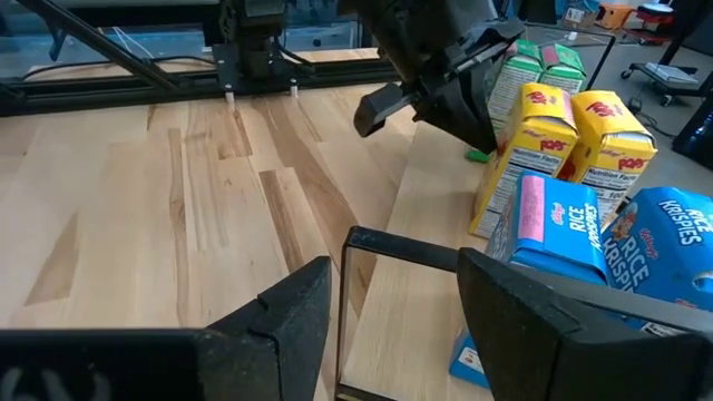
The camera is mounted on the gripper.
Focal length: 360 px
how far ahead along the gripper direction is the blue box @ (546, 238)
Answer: 2.0 in
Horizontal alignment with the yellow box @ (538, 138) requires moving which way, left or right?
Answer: Right
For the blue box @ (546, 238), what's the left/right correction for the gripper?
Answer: Right by 2.9 in
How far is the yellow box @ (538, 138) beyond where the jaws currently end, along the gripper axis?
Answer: 6.4 in
